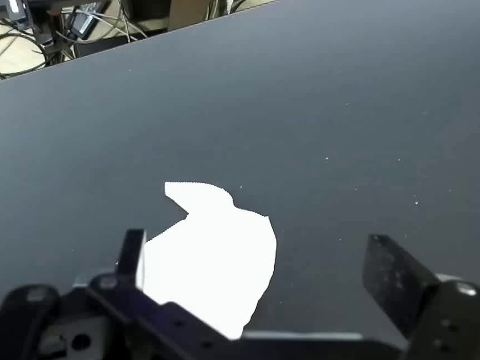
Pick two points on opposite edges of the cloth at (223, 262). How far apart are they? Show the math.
Actual size ≈ 16.7 cm
Edges: (162, 232), (268, 284)
Apparent size = √((268 − 162)² + (284 − 232)²) = 118 px
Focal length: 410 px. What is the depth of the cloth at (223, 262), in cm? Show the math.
Depth = focal length × actual size / apparent size = 410 × 16.7 / 118 = 58.0 cm
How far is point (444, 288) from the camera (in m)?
0.117
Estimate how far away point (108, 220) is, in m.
0.536
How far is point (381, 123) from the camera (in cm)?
54.4
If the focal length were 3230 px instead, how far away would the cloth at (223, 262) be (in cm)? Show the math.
Depth = focal length × actual size / apparent size = 3230 × 16.7 / 118 = 457.1 cm
